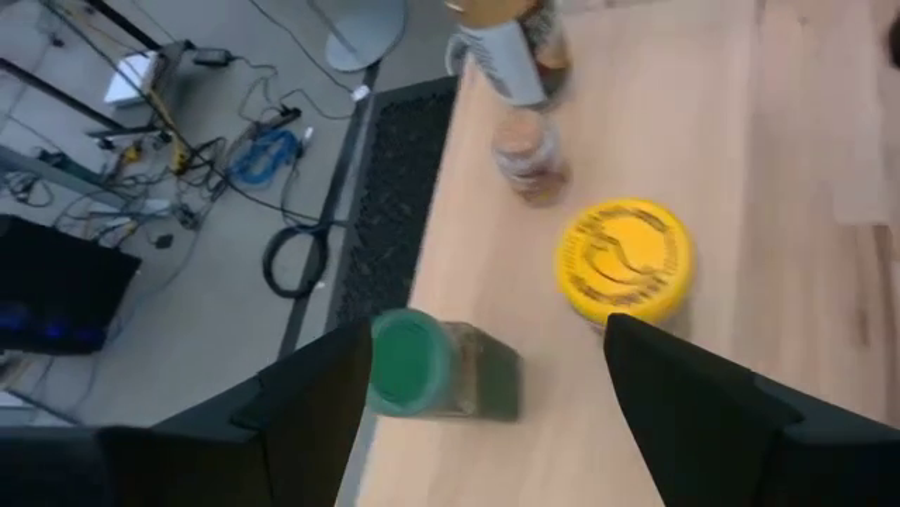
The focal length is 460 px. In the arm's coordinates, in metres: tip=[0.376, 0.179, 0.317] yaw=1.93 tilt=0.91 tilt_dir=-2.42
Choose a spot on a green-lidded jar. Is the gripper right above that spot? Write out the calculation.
Green-lidded jar: pixel (445, 371)
Spot straight below the gripper: (604, 423)
Offset right in the picture: about -0.043 m
Offset up in the picture: about 0.010 m
Picture right, in the arm's axes = (cos(yaw), sin(yaw)) = (cos(1.93), sin(1.93)) = (-0.352, 0.936)
Picture up, in the arm's axes = (-sin(yaw), cos(yaw)) = (-0.936, -0.352)
Move = offset right * picture right + offset up * picture up = -0.043 * (-0.352, 0.936) + 0.010 * (-0.936, -0.352) = (0.006, -0.044) m
New position = tip + move = (0.376, 0.179) + (0.006, -0.044) = (0.382, 0.135) m
Length of the move = sqrt(0.006^2 + (-0.044)^2) = 0.044 m
Lined up (within 0.02 m)? 0.044 >= 0.02, so no
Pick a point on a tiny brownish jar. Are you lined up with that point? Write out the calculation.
Tiny brownish jar: pixel (526, 138)
Spot straight below the gripper: (604, 423)
Offset right in the picture: about -0.010 m
Offset up in the picture: about 0.146 m
Picture right, in the arm's axes = (cos(yaw), sin(yaw)) = (cos(1.93), sin(1.93)) = (-0.352, 0.936)
Picture up, in the arm's axes = (-sin(yaw), cos(yaw)) = (-0.936, -0.352)
Move = offset right * picture right + offset up * picture up = -0.010 * (-0.352, 0.936) + 0.146 * (-0.936, -0.352) = (-0.133, -0.061) m
New position = tip + move = (0.376, 0.179) + (-0.133, -0.061) = (0.243, 0.118) m
Length of the move = sqrt((-0.133)^2 + (-0.061)^2) = 0.146 m
Lined up (within 0.02 m)? 0.146 >= 0.02, so no
